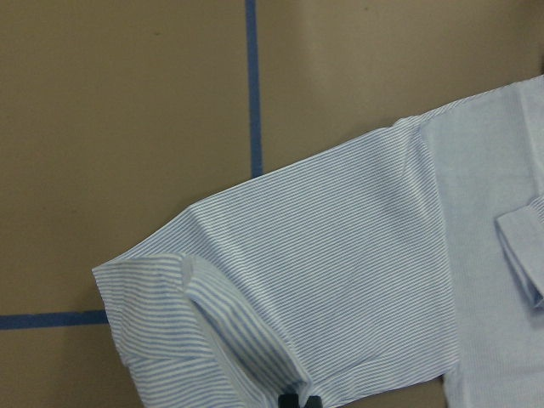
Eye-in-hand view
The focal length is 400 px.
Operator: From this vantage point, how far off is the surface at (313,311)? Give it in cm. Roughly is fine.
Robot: 32
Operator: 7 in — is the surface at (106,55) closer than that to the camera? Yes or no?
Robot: no
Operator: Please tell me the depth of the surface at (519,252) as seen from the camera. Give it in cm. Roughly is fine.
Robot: 37
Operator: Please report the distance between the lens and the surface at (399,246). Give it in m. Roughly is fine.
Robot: 0.35
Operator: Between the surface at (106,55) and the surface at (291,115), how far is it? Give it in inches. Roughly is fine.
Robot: 7
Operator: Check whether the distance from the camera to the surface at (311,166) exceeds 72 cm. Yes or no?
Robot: no
